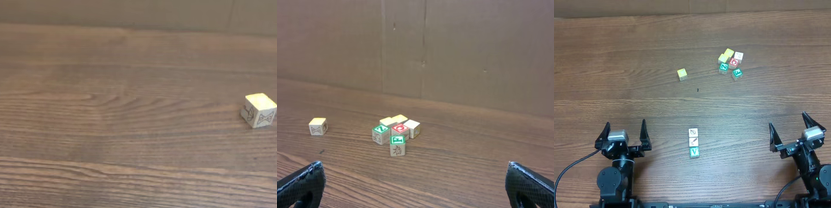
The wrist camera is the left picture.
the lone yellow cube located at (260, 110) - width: 3.8 centimetres.
